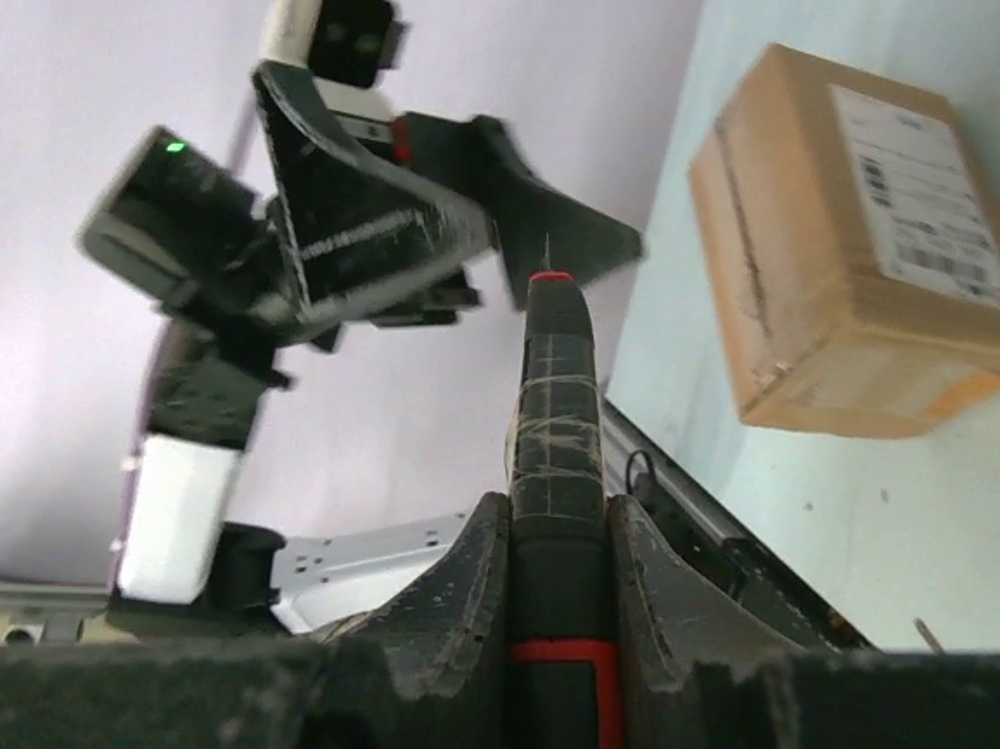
The box at (881,310): how wide, in millimetres? Answer: I'd say 148 millimetres.
Can you estimate how long the box at (881,310) is, in millimetres? Answer: Roughly 210 millimetres.
